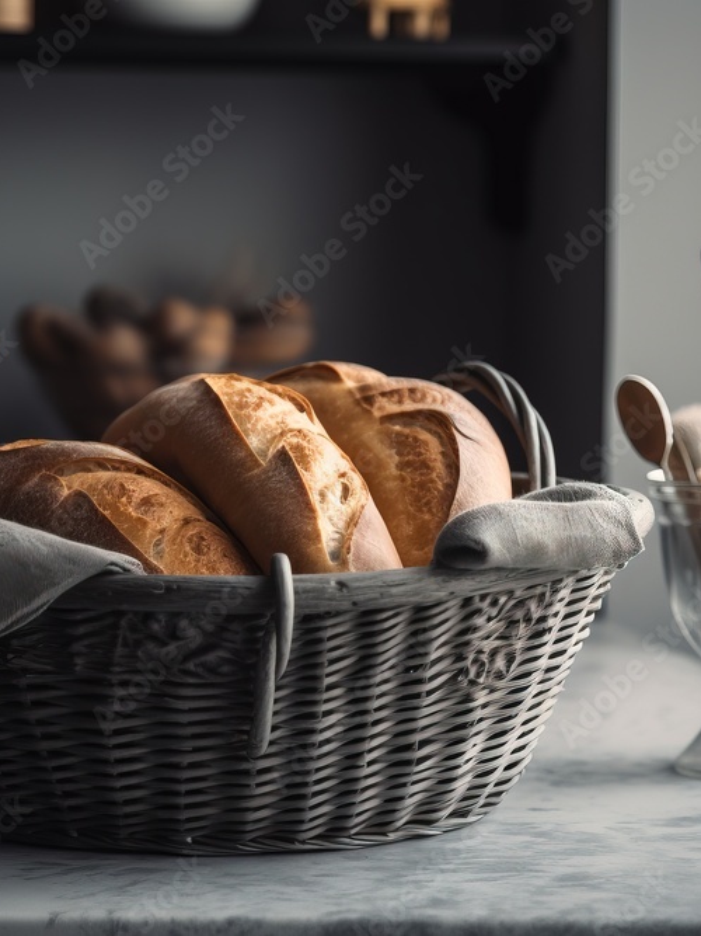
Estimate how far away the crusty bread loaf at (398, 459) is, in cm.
183.2
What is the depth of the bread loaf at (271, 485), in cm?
178.4
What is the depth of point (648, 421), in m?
1.897
